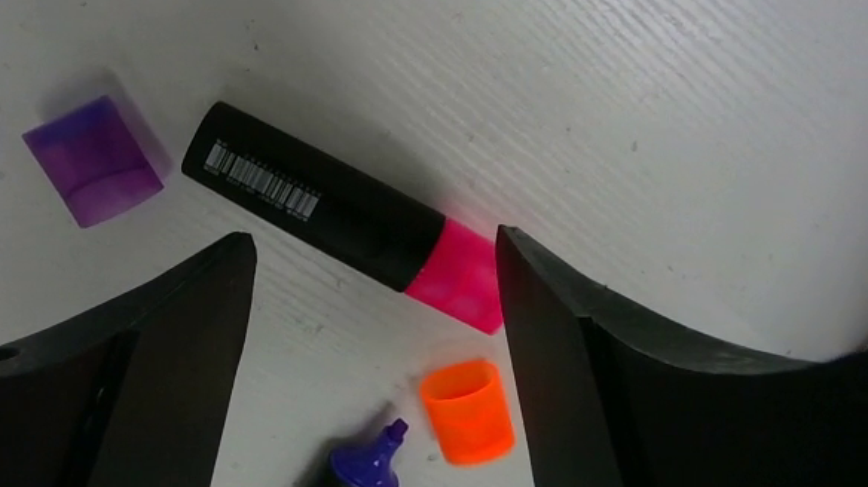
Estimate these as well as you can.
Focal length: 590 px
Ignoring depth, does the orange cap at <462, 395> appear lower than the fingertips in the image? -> yes
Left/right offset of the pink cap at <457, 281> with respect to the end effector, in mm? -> right: 23 millimetres
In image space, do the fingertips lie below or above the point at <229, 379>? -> above
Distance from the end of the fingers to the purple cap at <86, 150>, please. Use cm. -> ~8.1 centimetres
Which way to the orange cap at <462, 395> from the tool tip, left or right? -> right
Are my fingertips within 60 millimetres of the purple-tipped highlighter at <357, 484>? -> no
